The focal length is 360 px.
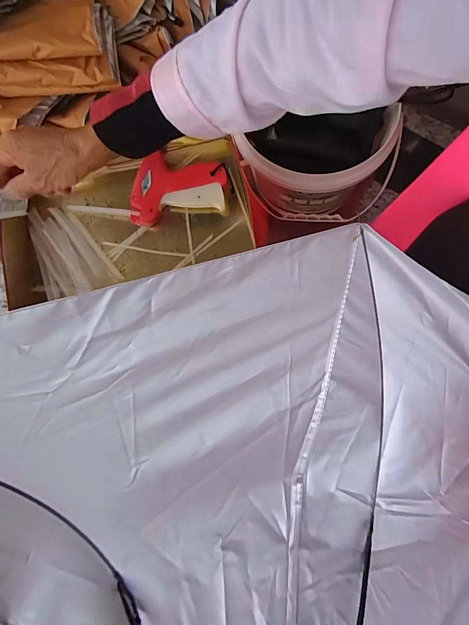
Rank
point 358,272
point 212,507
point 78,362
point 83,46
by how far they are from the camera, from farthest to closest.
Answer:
point 83,46 > point 212,507 > point 358,272 > point 78,362

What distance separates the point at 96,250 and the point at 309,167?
343 mm

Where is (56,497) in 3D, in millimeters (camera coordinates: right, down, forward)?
(-115, 113, 280)

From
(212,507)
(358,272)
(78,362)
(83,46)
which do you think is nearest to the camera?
(78,362)

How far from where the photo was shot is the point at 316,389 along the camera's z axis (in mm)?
302

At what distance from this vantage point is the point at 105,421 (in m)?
0.262

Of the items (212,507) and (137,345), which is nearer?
(137,345)

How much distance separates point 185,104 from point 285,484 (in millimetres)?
335

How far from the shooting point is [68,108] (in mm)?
636

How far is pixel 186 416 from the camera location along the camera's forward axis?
28.2cm

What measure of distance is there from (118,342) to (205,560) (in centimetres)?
19.7

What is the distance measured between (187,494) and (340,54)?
335 mm

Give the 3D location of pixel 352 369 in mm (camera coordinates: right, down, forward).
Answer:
(98, 39, 304)

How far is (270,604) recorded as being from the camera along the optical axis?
0.335 metres

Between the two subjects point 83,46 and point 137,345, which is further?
point 83,46

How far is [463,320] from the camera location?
0.285m

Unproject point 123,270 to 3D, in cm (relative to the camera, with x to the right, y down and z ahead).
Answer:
(-14.4, -6.6, 48.7)

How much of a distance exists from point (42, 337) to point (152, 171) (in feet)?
1.018

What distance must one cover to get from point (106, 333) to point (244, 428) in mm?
134

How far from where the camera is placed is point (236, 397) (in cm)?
28.6

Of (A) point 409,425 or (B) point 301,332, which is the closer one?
(B) point 301,332

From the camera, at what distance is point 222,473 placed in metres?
0.317

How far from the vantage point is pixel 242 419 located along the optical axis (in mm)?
296
